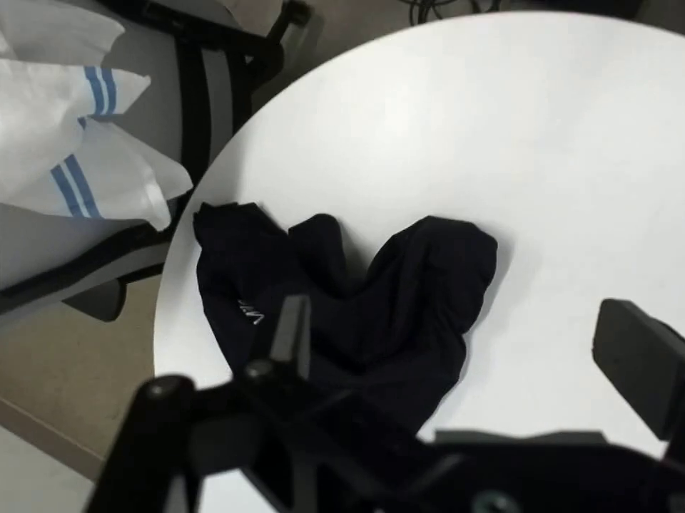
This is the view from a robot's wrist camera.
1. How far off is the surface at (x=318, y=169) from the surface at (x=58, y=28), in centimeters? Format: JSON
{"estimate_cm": 29.9}
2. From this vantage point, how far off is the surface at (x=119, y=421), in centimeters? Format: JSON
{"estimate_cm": 180.1}
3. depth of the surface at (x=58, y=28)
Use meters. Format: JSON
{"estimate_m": 0.496}
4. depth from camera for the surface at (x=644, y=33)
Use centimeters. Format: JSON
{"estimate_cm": 50.8}
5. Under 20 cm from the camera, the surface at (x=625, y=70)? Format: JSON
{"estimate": false}
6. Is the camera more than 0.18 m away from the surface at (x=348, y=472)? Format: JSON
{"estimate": false}
